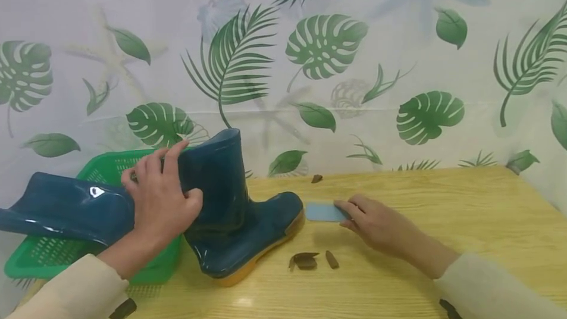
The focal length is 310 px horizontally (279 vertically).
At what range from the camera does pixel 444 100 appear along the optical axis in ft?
2.12

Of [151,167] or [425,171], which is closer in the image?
[151,167]

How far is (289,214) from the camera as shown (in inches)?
23.77

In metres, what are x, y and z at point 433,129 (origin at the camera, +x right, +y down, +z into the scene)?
(0.330, -0.075, 0.695)

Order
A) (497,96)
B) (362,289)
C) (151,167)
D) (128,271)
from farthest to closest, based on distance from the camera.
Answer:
1. (497,96)
2. (362,289)
3. (151,167)
4. (128,271)

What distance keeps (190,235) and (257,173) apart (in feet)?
0.93

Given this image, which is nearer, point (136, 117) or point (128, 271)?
point (128, 271)

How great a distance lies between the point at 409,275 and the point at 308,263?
0.544 ft

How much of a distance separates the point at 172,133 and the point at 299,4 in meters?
0.41

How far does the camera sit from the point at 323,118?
667mm

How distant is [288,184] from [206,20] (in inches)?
17.12

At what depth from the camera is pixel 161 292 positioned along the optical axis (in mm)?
527

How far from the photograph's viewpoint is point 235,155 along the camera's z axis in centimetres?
48.5

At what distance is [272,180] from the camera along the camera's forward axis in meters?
0.77

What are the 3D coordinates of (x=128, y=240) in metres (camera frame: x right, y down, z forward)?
(-0.193, 0.112, 0.382)

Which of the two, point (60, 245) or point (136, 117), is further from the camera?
point (136, 117)

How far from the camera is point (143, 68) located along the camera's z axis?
59.2cm

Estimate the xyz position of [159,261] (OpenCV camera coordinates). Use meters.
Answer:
(-0.223, 0.203, 0.559)

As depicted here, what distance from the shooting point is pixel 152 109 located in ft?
2.16

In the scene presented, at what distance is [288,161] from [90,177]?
449 millimetres

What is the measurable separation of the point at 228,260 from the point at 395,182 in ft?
1.42

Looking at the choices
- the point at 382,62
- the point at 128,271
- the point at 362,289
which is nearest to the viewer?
the point at 128,271

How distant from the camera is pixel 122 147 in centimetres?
71.4
